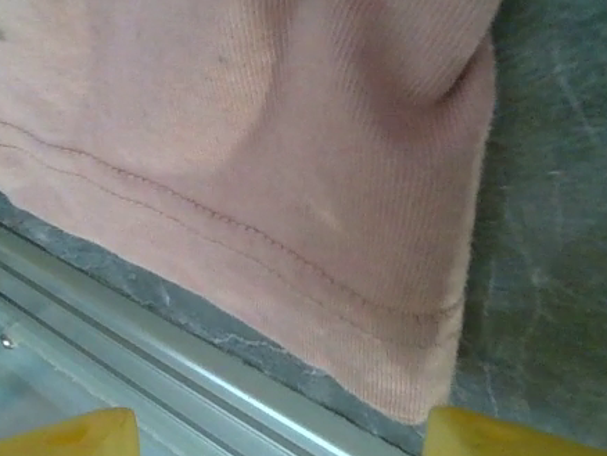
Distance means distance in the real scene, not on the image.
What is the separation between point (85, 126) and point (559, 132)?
93mm

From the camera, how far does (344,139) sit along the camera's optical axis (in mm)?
81

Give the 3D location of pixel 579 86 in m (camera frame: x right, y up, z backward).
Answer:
(0.033, 0.017, -0.067)

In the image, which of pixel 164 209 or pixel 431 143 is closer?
pixel 431 143

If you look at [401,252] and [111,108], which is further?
[111,108]

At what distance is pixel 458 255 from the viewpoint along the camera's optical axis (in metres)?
0.082

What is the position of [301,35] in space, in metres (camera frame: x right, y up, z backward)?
(0.000, 0.027, -0.077)

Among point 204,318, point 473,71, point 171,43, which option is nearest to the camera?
point 473,71

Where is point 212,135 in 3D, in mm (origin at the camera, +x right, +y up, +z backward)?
(-16, 17, -96)

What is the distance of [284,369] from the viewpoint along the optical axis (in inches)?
5.67

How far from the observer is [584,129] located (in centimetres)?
6.9

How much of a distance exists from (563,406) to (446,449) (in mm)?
26

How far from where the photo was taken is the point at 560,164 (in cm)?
7.3

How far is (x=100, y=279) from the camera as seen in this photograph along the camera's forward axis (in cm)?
18.5

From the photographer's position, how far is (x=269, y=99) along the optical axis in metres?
0.086

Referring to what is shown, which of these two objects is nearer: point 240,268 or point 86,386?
point 240,268

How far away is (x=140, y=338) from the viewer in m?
0.186

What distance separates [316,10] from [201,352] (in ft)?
0.391

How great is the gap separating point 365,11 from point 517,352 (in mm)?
62

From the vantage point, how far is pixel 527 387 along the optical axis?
0.320 ft

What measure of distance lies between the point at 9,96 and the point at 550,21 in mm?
109

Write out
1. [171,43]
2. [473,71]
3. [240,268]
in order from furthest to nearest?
[240,268]
[171,43]
[473,71]
